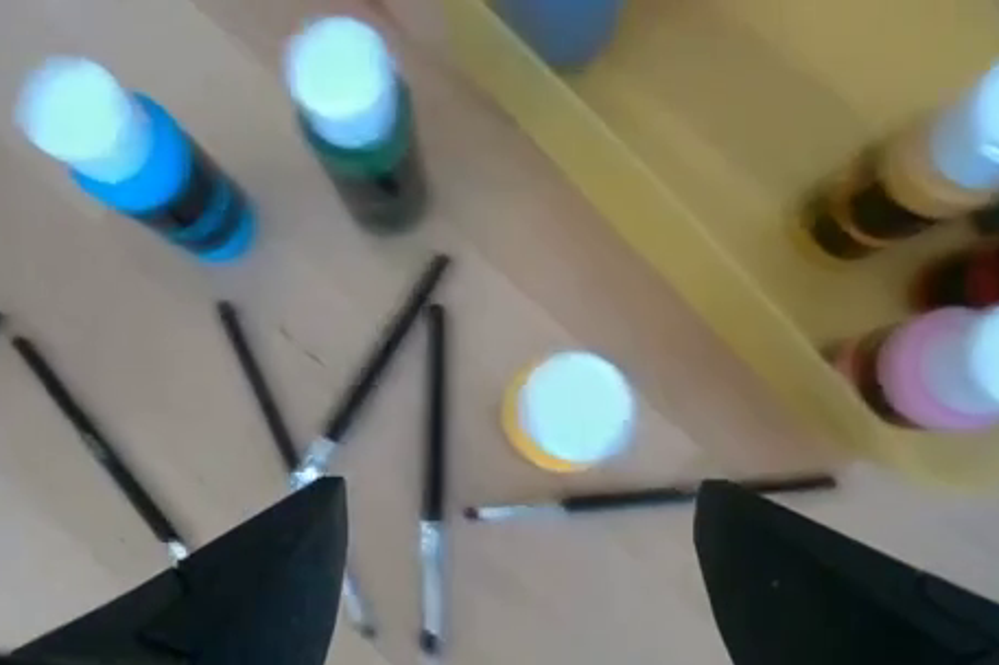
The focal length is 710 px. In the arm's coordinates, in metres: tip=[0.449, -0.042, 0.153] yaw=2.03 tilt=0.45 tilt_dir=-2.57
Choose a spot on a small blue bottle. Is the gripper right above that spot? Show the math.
Small blue bottle: at (125, 134)
Going straight down, the gripper lands at: (515, 475)
Gap right in the image ≈ -0.105 m
Gap up in the image ≈ 0.093 m
Image right, in the arm's axes = (cos(yaw), sin(yaw)) = (cos(2.03), sin(2.03)) = (-0.443, 0.896)
Image up, in the arm's axes = (-sin(yaw), cos(yaw)) = (-0.896, -0.443)
Move = gap right * image right + gap up * image up = -0.105 * (-0.443, 0.896) + 0.093 * (-0.896, -0.443) = (-0.037, -0.135) m
Goal = tip + move = (0.449, -0.042) + (-0.037, -0.135) = (0.412, -0.177) m
Length of the move = sqrt((-0.037)^2 + (-0.135)^2) = 0.140 m
Lined up (within 0.02 m)? 0.140 >= 0.02, so no
